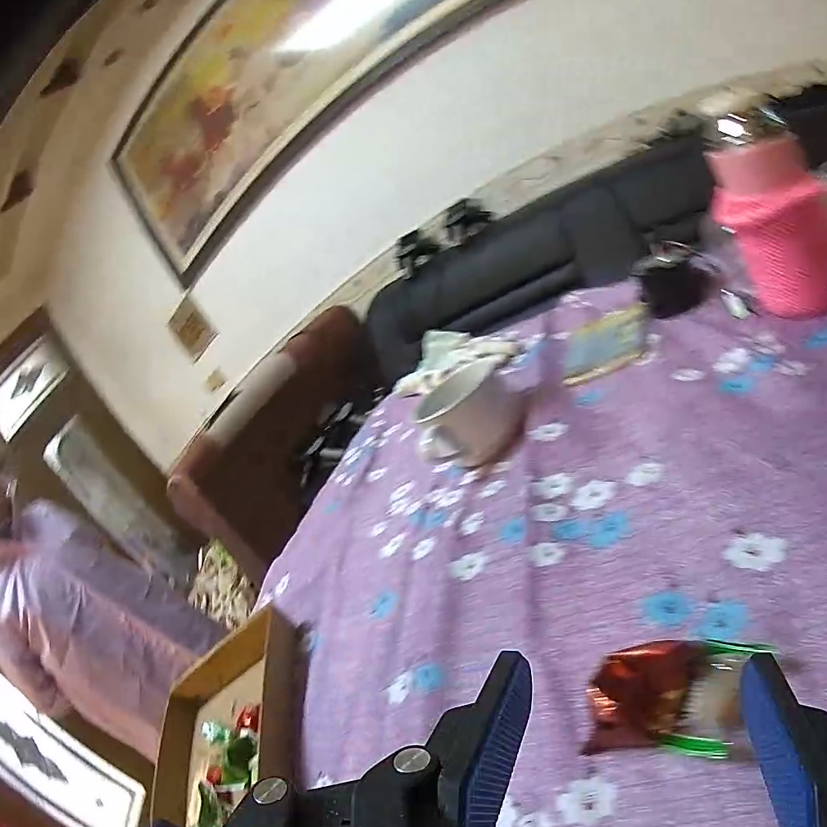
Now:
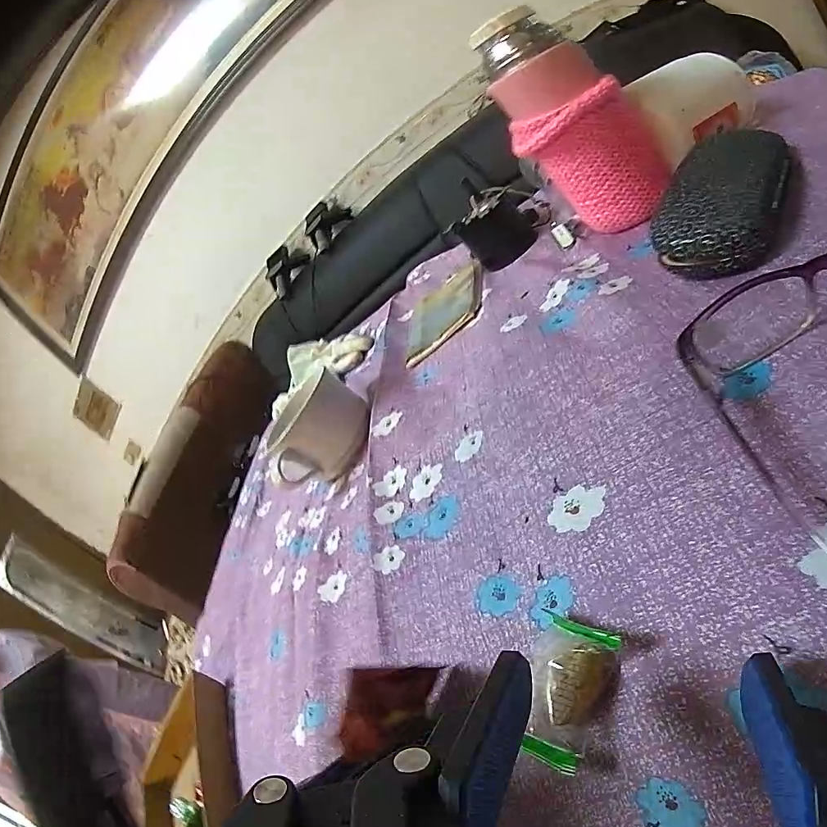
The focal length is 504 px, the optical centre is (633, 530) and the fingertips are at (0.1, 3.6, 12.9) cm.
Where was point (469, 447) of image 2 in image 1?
[645, 474]
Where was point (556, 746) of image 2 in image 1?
[711, 741]
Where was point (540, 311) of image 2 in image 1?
[716, 371]
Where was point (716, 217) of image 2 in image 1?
out of view
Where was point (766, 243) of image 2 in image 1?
out of view
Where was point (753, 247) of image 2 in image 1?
out of view
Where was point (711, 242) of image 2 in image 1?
out of view
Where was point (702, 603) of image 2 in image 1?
out of view
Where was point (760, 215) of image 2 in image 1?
out of view
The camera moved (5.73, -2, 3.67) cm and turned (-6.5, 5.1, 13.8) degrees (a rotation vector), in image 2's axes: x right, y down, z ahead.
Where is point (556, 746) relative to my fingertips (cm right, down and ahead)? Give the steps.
In image 1: (711, 741)
Lens distortion: too large to triangulate
Estimated depth ≈ 15.9 cm
Right of the camera ≈ -2.6 cm
Down from the camera ≈ 7.4 cm
Offset = (right, down, depth) − fingertips = (-2.6, 7.4, 15.9) − (0.1, 3.6, 12.9) = (-2.7, 3.8, 3.0) cm
If I closed now, would that point be between the fingertips? no
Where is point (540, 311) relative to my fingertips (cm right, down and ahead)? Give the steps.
In image 1: (716, 371)
Lens distortion: too large to triangulate
Estimated depth ≈ 30.5 cm
Right of the camera ≈ -6.1 cm
Down from the camera ≈ -14.3 cm
Offset = (right, down, depth) − fingertips = (-6.1, -14.3, 30.5) − (0.1, 3.6, 12.9) = (-6.2, -17.9, 17.6) cm
If I closed now, would that point be between the fingertips? no
